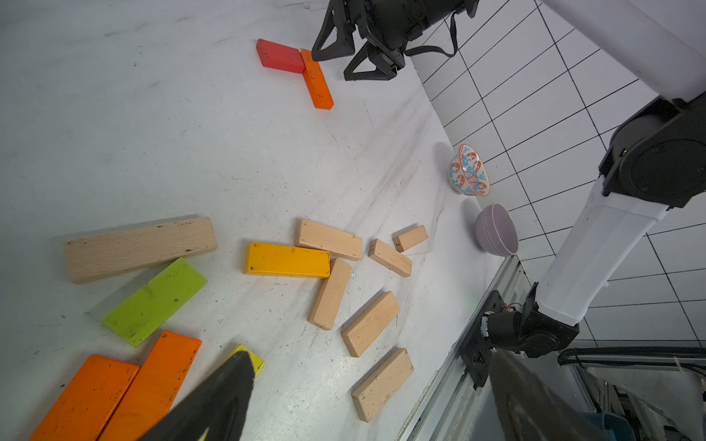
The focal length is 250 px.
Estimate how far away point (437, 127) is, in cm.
63.1
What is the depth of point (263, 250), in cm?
25.2
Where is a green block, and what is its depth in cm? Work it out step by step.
Pixel: (145, 309)
Opposite edges: (142, 287), (168, 317)
Size in the image = sqrt((168 - 142)^2 + (317 - 287)^2) = 40 px
Physical size ≈ 2.9 cm
Depth = focal length * physical size / size in the image = 250 * 2.9 / 40 = 18.1 cm
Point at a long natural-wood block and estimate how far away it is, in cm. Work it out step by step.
Pixel: (109, 254)
Opposite edges: (136, 228), (145, 267)
Size in the image = sqrt((145 - 136)^2 + (267 - 228)^2) = 40 px
Physical size ≈ 3.0 cm
Depth = focal length * physical size / size in the image = 250 * 3.0 / 40 = 18.8 cm
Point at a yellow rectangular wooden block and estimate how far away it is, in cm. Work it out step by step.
Pixel: (270, 259)
Opposite edges: (246, 258), (329, 262)
Size in the image = sqrt((329 - 246)^2 + (262 - 258)^2) = 83 px
Physical size ≈ 9.1 cm
Depth = focal length * physical size / size in the image = 250 * 9.1 / 83 = 27.4 cm
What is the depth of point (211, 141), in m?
0.27
